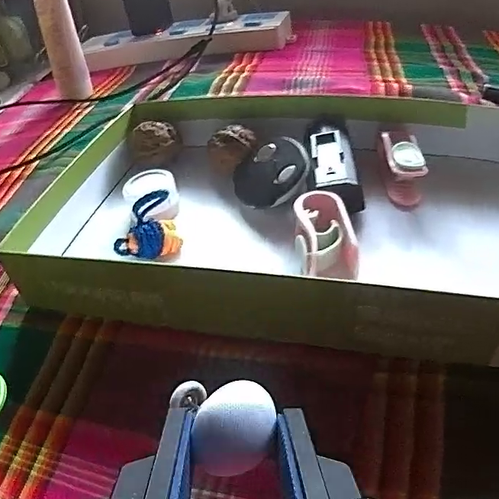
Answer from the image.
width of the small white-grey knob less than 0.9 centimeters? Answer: no
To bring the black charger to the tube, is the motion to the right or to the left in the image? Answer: left
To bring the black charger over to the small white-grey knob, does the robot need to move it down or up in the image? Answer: down
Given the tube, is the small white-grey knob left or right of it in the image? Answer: right
